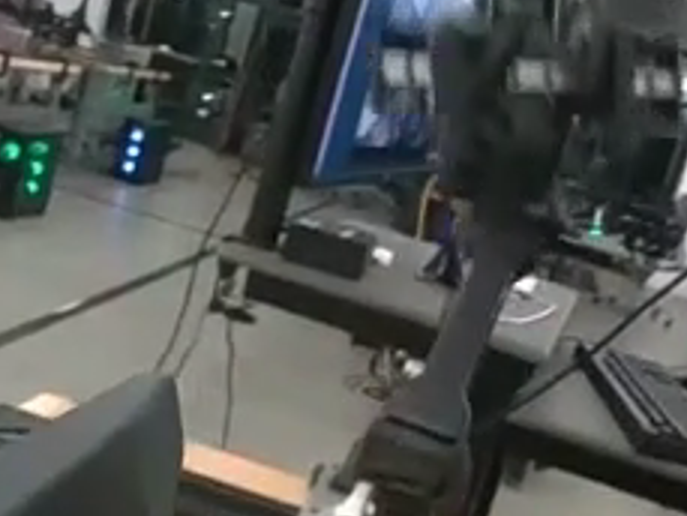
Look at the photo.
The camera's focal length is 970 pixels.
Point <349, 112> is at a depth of 1.29 metres.
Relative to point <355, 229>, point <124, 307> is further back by 2.95 metres.
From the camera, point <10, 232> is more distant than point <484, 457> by 3.82 metres.
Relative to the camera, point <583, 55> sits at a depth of 0.56 metres.
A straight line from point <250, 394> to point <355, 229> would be 2.40 metres long.
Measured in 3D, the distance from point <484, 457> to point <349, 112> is 0.48 metres.
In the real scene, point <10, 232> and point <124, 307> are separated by 1.07 metres, point to point.
